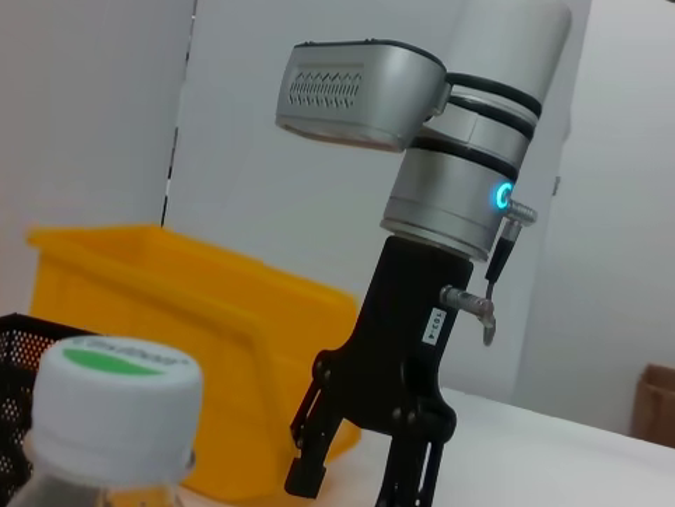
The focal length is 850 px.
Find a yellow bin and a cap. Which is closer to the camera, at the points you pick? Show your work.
Yellow bin: pixel (252, 321), depth ~ 49.2 cm
Cap: pixel (115, 398), depth ~ 14.3 cm
Depths: 14.3 < 49.2
Closer: cap
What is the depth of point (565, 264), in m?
2.609
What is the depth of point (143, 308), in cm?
52.4
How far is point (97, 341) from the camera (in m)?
0.166
